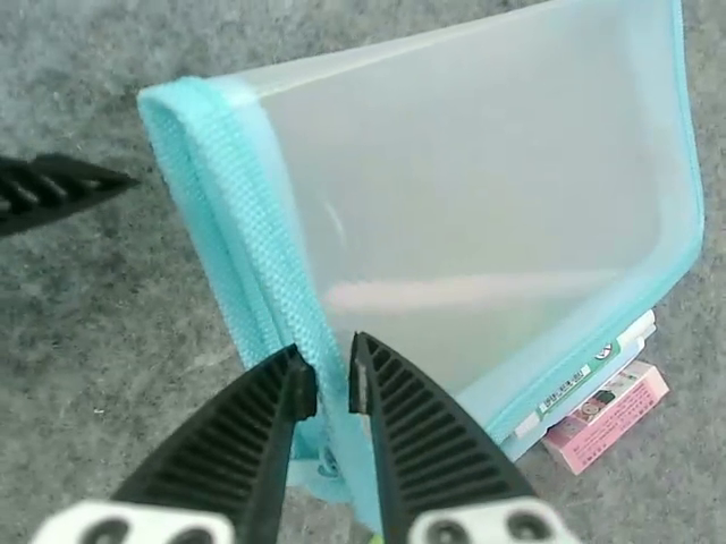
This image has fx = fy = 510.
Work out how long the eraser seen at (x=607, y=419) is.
6.1 cm.
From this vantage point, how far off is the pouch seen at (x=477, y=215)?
19.6 cm.
